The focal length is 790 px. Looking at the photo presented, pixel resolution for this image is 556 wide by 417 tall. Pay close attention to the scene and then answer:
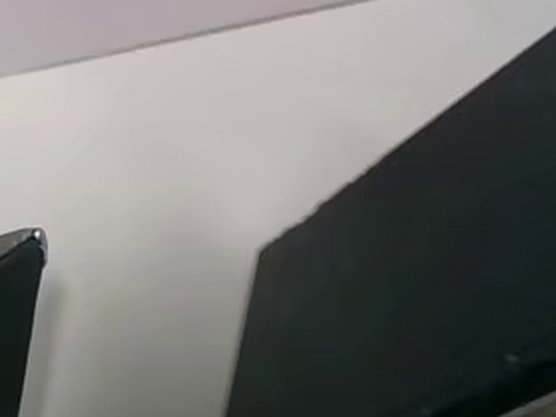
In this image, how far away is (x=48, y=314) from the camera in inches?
4.39

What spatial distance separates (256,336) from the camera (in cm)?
9.7

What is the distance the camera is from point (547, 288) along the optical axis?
0.210ft

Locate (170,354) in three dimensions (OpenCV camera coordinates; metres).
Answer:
(-0.015, 0.020, 0.108)

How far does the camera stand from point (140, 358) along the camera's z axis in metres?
0.107

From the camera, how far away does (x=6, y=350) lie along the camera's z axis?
8.3 centimetres

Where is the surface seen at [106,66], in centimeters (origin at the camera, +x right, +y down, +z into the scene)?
(-3.6, -3.0, 16.3)

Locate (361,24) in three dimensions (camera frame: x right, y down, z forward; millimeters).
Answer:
(19, -43, 186)

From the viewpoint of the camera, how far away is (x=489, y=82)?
0.094m

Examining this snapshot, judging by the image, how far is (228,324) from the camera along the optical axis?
112 mm

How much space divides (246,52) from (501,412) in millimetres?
124

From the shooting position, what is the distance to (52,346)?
0.108m

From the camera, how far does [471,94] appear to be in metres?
0.096
